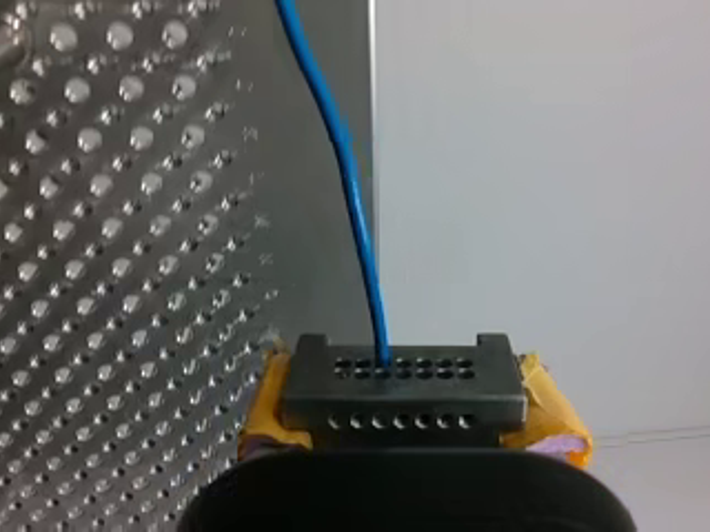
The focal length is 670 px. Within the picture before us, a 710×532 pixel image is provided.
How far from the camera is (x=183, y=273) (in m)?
0.307

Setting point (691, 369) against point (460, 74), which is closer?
point (460, 74)

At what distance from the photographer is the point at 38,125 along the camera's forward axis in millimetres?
269

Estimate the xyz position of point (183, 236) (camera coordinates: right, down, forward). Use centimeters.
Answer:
(-7.5, -1.3, 29.7)

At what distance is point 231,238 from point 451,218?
0.783 m

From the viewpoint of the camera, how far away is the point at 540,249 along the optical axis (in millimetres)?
1087

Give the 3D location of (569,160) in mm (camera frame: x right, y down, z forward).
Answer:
(329, -162, 1018)

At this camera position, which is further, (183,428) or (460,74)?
(460,74)

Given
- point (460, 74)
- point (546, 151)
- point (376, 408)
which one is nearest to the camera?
point (376, 408)

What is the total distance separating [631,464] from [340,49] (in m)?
1.216

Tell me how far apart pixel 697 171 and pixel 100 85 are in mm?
1007

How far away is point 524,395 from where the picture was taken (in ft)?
0.360

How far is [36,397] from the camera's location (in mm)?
339

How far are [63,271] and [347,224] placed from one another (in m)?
0.127

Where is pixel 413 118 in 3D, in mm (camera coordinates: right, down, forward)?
(86, -214, 972)

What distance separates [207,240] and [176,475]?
0.151 m

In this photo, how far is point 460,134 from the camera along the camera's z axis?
0.987 metres

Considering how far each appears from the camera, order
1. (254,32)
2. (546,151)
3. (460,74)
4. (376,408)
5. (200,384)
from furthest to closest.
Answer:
(546,151)
(460,74)
(200,384)
(254,32)
(376,408)

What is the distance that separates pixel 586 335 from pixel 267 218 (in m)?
1.010

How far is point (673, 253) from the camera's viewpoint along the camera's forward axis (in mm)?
1105

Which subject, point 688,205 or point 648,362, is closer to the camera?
point 688,205

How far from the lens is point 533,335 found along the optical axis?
3.860ft

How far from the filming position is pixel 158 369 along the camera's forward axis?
334 mm
